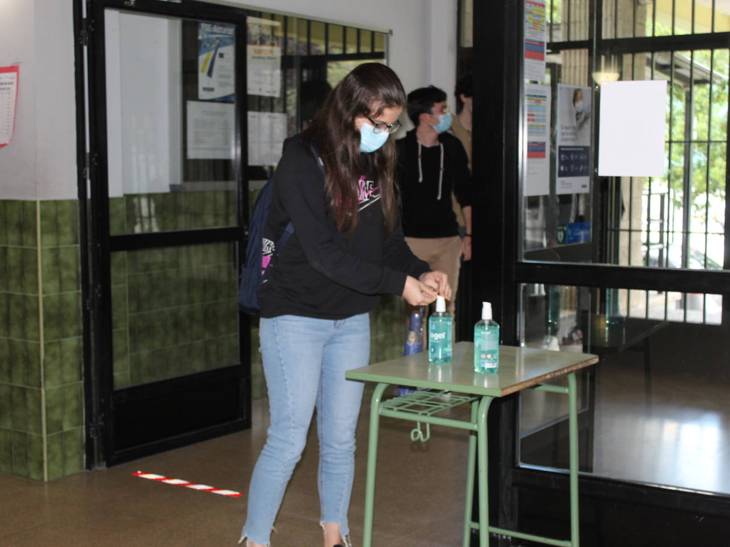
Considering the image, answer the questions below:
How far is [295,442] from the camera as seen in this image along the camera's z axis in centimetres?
283

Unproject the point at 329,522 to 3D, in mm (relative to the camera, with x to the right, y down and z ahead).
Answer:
(-110, 763, 3004)

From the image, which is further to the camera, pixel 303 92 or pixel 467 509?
pixel 303 92

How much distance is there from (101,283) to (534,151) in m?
1.99

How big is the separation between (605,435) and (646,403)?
0.55 ft

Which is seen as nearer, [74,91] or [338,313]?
[338,313]

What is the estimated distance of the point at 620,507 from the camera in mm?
3009

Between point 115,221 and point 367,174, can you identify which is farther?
point 115,221

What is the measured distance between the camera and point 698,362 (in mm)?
2930

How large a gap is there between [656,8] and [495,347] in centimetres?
120

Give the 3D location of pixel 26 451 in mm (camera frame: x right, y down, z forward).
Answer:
(-1414, 746, 4099)

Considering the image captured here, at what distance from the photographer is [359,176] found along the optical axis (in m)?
2.75

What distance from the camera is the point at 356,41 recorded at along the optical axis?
566 cm

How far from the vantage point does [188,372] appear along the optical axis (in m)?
4.66

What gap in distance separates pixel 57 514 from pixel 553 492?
184 cm

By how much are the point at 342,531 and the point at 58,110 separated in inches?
82.6

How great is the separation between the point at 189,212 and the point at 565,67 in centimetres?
217

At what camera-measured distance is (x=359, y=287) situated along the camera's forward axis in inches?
104

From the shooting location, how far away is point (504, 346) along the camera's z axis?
9.54ft

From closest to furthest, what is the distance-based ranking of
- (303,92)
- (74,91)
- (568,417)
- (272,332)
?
(272,332) → (568,417) → (74,91) → (303,92)

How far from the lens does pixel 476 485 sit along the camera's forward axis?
3.40 m

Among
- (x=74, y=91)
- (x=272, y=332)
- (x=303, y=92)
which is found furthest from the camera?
(x=303, y=92)

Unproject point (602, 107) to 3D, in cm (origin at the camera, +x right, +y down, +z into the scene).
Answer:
(72, -51, 298)
